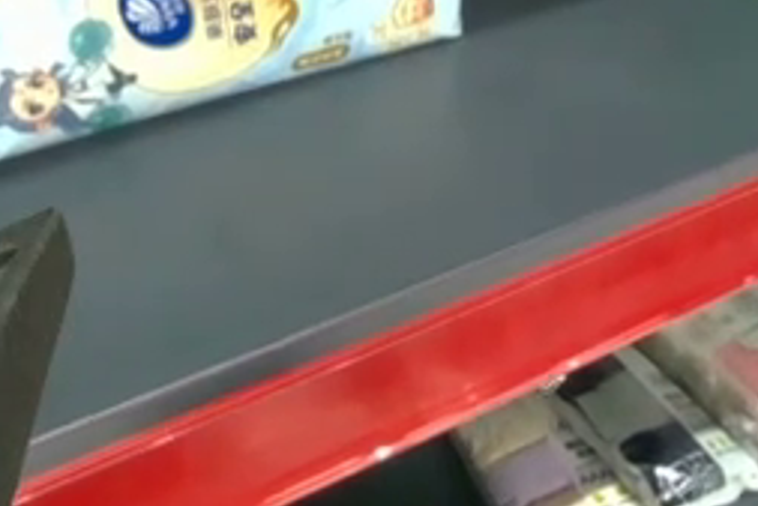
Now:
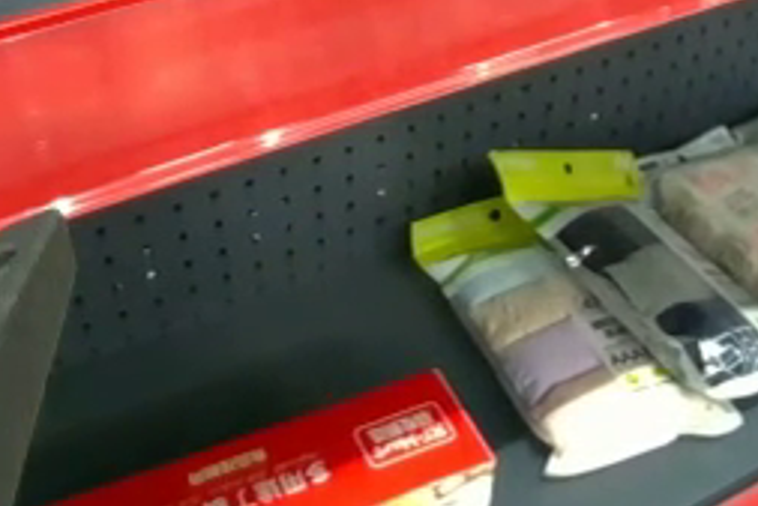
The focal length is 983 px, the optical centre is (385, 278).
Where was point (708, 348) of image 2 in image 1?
[663, 475]
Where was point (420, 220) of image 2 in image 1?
hidden
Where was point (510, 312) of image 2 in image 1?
[493, 432]
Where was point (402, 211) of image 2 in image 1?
hidden
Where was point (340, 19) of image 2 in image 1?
[349, 407]
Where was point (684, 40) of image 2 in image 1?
hidden
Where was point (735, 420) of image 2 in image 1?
out of view
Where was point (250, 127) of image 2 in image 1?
[287, 485]
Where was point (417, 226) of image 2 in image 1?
hidden
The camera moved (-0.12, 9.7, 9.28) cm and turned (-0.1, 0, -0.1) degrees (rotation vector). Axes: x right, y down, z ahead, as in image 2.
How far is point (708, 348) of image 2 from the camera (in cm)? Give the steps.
Match in image 1: (663, 475)
Lens distortion: small
Corrected for the turn = (663, 475) rotated by (0.1, 0, 0.1) degrees = (663, 474)
Disparity in y = 474 - 348 = 126 px
Pixels from centre = 474 - 278 = 196 px
Depth = (focal length * move down - pixels from centre * move ahead) / disparity = (983 * 9.7 - 196 * 9.28) / 126 = (9535.1 - 1818.88) / 126 = 7716.22 / 126 = 61.2 cm
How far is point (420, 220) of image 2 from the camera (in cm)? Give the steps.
Match in image 1: hidden, so can't triangulate
Depth ~ 75.9 cm
